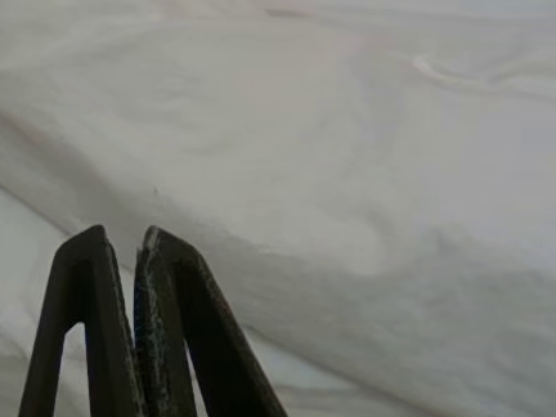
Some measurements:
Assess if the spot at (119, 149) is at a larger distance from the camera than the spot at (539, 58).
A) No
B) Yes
A
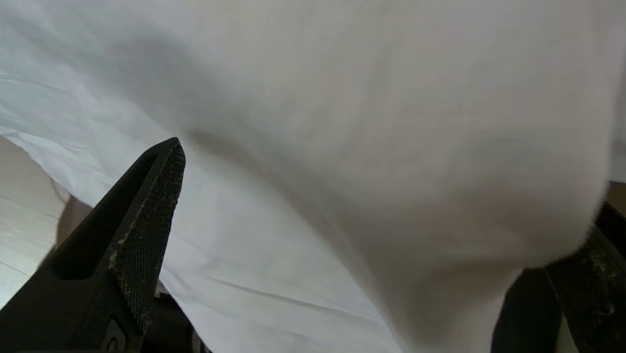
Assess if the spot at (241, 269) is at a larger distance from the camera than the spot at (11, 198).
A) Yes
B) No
B
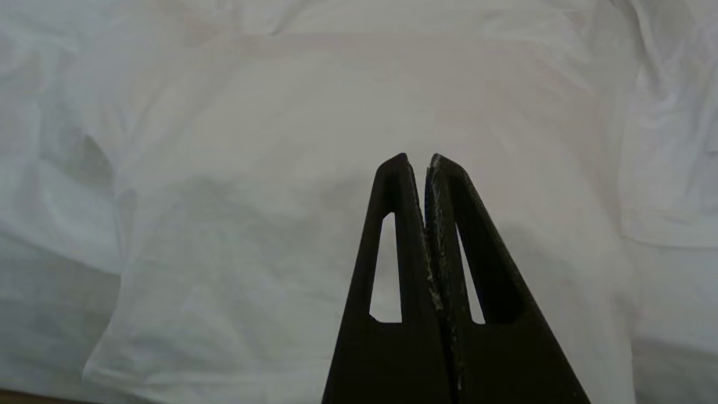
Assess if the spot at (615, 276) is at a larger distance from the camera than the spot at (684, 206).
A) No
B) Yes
A
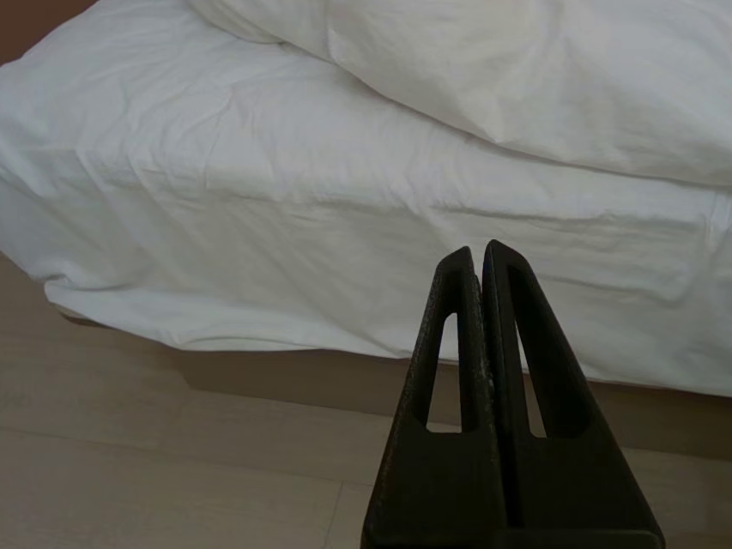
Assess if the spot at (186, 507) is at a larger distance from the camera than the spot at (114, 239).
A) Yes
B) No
A
